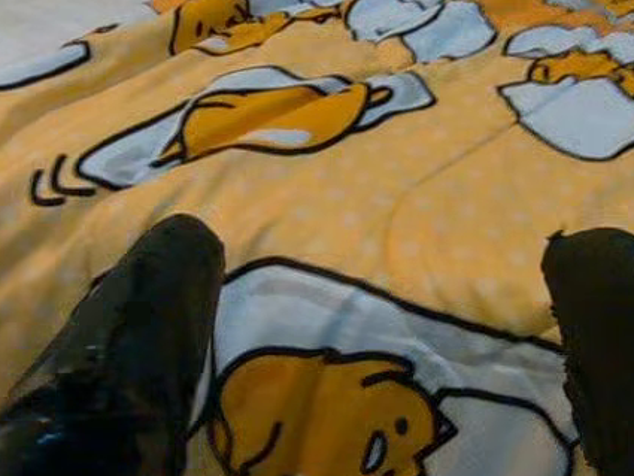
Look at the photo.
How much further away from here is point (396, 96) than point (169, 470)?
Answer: 39.8 cm
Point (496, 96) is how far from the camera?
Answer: 48.2 cm
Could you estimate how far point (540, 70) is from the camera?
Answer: 51.6 cm
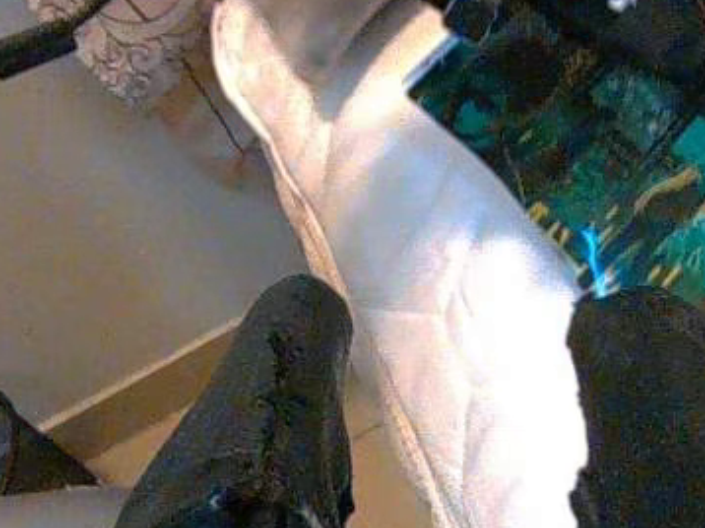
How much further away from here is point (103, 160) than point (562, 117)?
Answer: 59.4 cm
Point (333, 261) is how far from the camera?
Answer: 40.2 cm
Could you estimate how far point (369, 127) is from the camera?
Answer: 39.1 cm
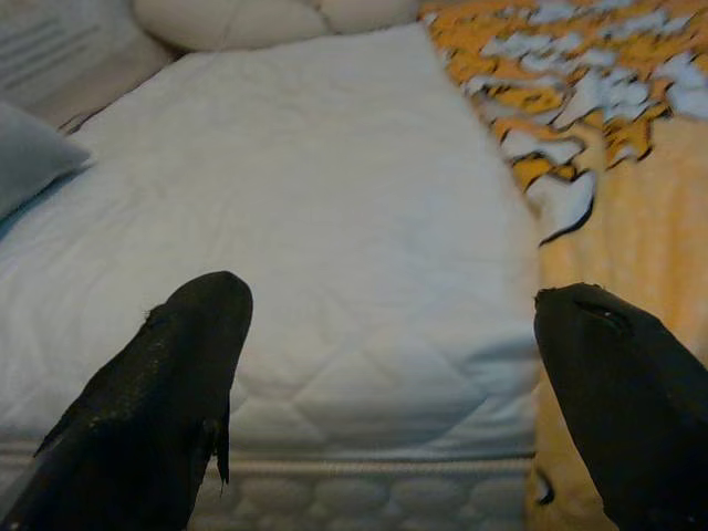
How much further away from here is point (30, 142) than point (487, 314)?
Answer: 23.7 cm
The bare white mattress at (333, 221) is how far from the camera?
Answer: 49.7 cm
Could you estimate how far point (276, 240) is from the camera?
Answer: 48.3 cm
